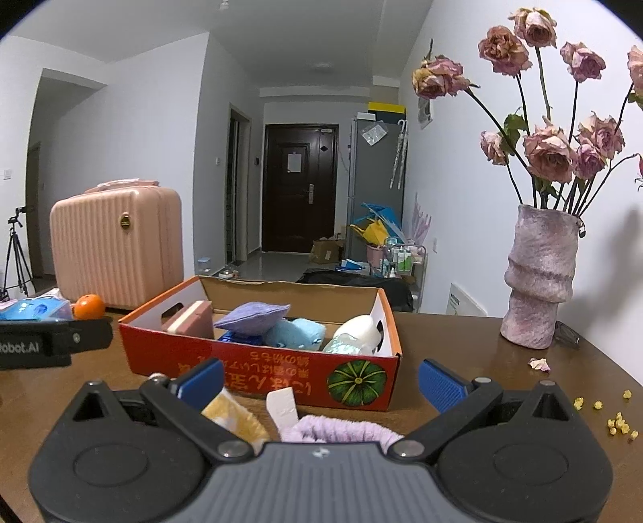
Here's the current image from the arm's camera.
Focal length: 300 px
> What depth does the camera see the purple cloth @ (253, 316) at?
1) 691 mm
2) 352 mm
2
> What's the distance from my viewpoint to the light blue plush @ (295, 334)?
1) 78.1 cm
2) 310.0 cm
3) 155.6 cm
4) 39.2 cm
4
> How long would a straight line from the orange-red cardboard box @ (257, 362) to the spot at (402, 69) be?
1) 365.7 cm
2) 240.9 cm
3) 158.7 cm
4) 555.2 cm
1
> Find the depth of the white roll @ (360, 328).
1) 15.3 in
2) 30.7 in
1
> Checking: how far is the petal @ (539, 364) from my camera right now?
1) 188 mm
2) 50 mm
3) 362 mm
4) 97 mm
3
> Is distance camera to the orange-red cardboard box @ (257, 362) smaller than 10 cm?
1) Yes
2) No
2
